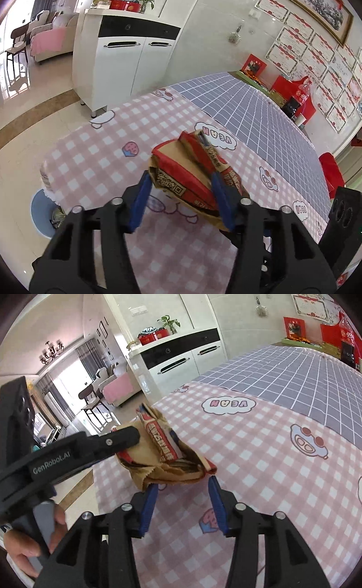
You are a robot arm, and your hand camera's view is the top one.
how far apart the bench @ (95, 162) and the white sideboard @ (125, 63)
Tell me briefly.
~1.062 m
Answer this for the image: the white sideboard @ (125, 63) closer to the camera than the bench @ (95, 162)?
no
Depth estimate for the point at (249, 209), please. Tell me briefly.
That's 0.068 m.
Depth comparison between the point at (111, 50) and the point at (268, 131): which is farther? Tell me briefly.
The point at (111, 50) is more distant.
how far between the point at (100, 156) and the point at (268, 131)
Tell me briefly.
Close to 0.480 m.
what's the real distance the point at (212, 128) to the point at (249, 209)
Tell me briefly.
They're about 0.238 m apart.
